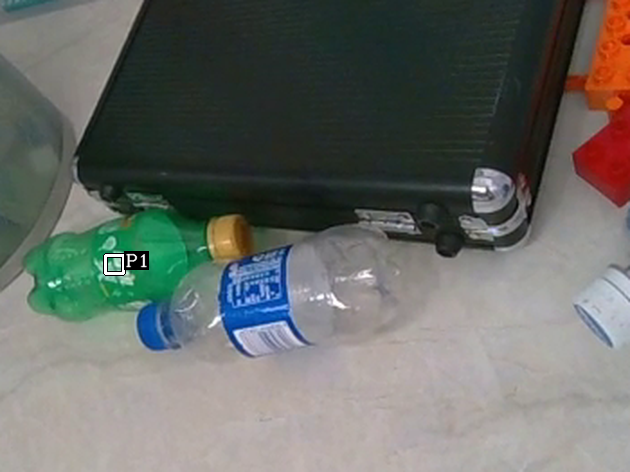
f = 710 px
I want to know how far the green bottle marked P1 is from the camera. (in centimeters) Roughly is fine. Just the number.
43
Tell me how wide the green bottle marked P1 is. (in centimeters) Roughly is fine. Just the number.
5
